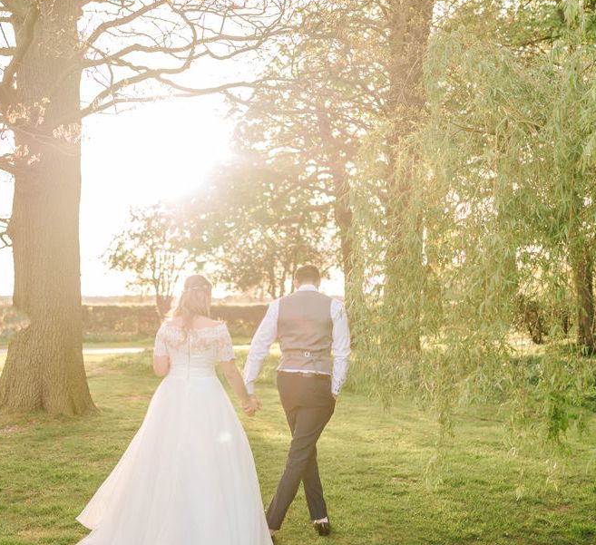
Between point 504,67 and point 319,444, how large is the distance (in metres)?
6.80

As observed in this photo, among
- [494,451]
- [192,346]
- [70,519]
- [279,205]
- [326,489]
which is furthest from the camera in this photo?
[279,205]

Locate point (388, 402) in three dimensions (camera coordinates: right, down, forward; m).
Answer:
(0.89, 1.28, 7.06)

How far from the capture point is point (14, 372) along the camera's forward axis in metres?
11.7

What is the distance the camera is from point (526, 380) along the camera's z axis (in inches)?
235

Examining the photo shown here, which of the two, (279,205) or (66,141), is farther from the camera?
(279,205)

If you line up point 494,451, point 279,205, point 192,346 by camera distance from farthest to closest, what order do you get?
1. point 279,205
2. point 494,451
3. point 192,346

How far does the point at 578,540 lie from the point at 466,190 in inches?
134

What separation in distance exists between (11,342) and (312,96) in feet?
22.9

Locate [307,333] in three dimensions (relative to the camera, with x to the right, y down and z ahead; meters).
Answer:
(0.08, 0.52, 6.11)

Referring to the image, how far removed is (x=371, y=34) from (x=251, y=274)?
2629 cm

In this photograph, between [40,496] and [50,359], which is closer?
[40,496]

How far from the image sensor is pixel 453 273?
237 inches

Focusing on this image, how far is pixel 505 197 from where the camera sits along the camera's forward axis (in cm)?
543

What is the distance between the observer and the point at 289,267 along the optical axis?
50.2 m

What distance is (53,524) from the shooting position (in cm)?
664

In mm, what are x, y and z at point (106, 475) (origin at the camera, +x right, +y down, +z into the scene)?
(-2296, 2438, 8559)

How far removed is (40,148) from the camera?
37.6 ft

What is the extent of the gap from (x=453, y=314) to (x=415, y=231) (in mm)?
840

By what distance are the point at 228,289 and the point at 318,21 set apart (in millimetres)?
34149

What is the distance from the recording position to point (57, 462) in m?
9.24

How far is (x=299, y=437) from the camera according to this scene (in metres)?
5.98

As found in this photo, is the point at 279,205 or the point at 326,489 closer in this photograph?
the point at 326,489
